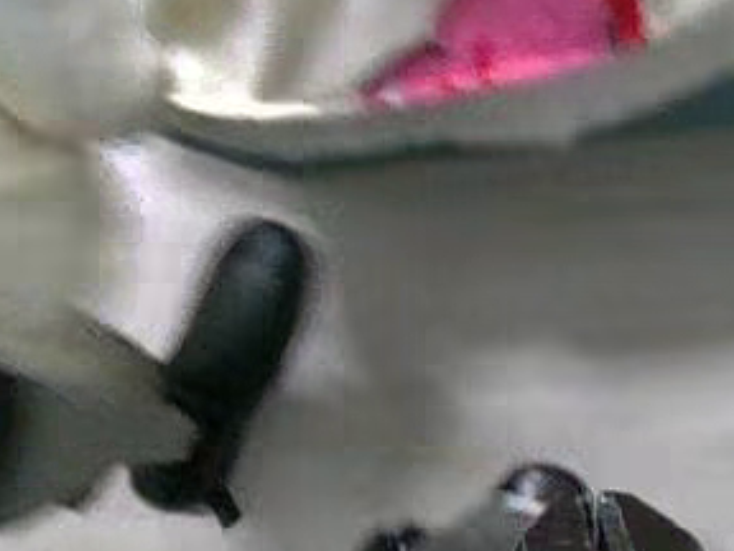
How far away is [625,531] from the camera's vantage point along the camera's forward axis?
0.09m

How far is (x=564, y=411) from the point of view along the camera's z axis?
25.55 inches

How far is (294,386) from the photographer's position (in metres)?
0.69

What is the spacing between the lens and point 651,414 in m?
0.64

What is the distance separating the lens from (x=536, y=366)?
2.164 feet

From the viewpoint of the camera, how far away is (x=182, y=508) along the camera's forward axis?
66.3cm

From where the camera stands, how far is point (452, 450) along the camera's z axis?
66.1 cm
